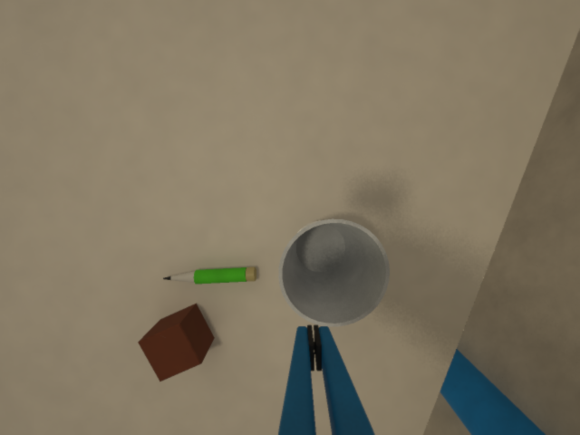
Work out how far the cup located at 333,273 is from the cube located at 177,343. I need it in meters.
About 0.177 meters
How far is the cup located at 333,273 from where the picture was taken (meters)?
About 0.288 meters
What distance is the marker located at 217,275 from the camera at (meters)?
About 0.287 meters
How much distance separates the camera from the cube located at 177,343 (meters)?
About 0.262 meters
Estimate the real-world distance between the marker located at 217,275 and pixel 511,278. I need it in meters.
About 0.527 meters
